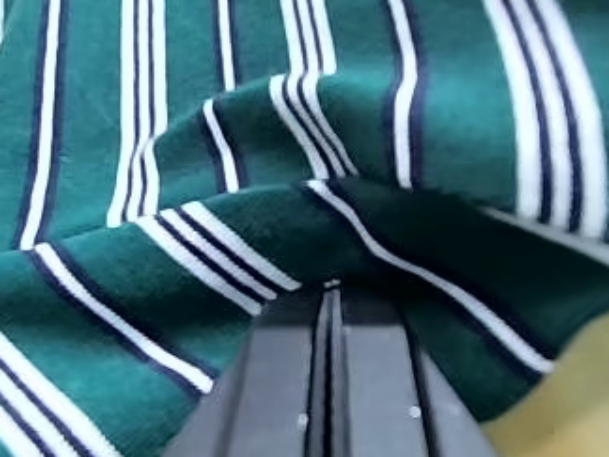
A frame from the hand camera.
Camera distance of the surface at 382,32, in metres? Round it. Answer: 0.10
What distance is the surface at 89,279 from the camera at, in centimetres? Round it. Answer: 10
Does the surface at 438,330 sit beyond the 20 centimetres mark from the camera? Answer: Nope
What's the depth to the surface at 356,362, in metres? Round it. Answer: 0.07
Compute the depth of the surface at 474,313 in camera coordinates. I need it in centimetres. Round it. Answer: 8
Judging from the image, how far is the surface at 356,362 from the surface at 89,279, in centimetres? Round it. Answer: 5
